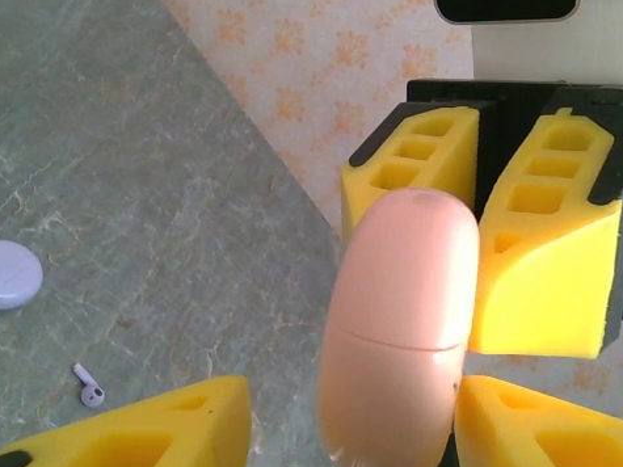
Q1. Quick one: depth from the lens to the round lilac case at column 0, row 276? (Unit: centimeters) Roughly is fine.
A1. Maybe 36 cm.

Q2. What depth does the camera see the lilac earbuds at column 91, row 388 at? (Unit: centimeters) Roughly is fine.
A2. I'd estimate 37 cm.

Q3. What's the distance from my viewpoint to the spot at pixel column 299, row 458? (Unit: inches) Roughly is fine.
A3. Roughly 19 in.

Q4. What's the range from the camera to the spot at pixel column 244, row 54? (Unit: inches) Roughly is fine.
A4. 30 in from the camera.

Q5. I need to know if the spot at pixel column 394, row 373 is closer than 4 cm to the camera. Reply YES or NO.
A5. NO

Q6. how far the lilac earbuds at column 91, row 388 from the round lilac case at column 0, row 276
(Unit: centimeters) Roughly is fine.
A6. Somewhere around 10 cm.

